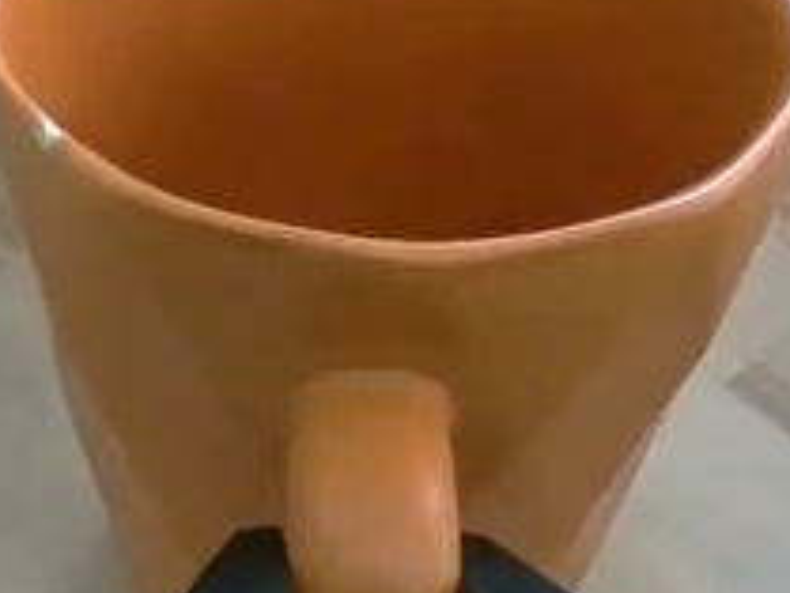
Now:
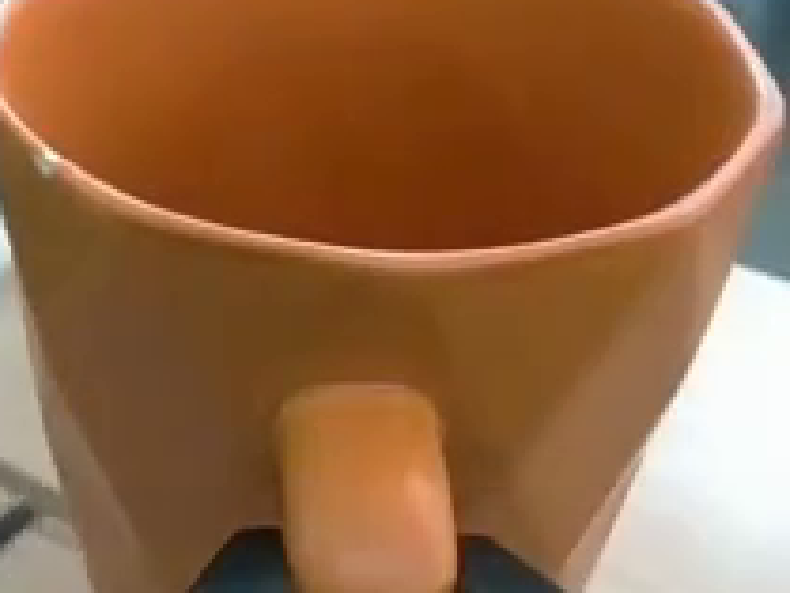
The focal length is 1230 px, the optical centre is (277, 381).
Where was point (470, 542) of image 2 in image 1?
on the gripper
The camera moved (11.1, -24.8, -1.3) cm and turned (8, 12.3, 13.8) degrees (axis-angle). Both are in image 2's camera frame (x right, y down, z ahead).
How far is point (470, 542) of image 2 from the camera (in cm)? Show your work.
In image 1: it moves with the camera, so can't triangulate
Depth by eye ≈ 10.4 cm
